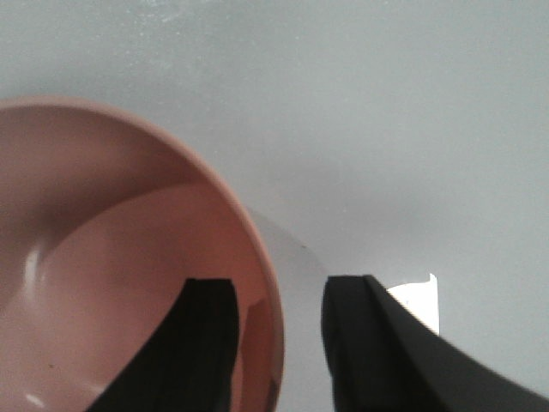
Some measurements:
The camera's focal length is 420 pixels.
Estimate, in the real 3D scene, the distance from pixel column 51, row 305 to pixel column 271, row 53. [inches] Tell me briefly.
Straight line: 5.2 inches.
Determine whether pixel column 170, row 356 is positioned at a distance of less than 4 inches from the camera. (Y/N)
Y
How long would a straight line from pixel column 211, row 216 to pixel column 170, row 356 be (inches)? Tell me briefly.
roughly 3.4 inches
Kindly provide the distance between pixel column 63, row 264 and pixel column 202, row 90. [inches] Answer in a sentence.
The distance is about 3.5 inches.
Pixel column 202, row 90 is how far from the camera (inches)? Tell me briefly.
Estimated at 6.8 inches.
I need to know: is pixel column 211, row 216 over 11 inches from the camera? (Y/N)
N
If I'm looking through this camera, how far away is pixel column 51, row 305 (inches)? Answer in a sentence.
That's 6.6 inches.
